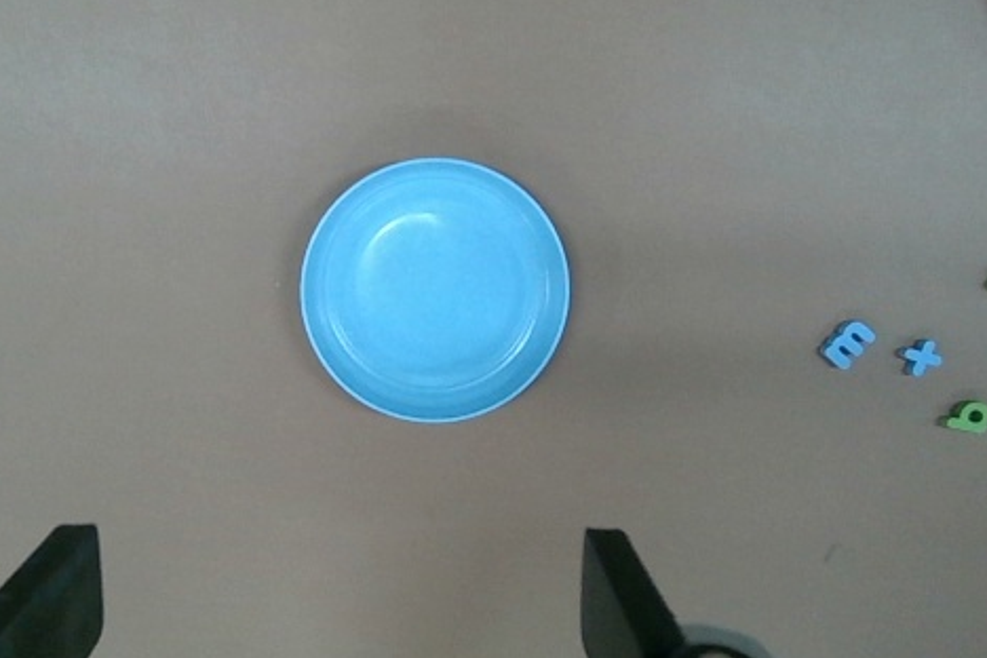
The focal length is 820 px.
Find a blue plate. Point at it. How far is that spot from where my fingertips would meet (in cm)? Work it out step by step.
Where the fingertips would meet: pixel (341, 575), depth ~ 16.4 cm
Blue plate: pixel (435, 273), depth ~ 62.9 cm
Ahead = object depth - fingertip depth = 62.9 - 16.4 = 46.5 cm
Right of the fingertips ~ 4.3 cm
Down from the fingertips ~ -5.7 cm
Distance = sqrt(ahead**2 + right**2 + down**2) = sqrt(46.5**2 + 4.3**2 + (-5.7)**2) = 47.0 cm
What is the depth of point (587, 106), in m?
0.62
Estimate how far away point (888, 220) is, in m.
0.63
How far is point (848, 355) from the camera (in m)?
0.64
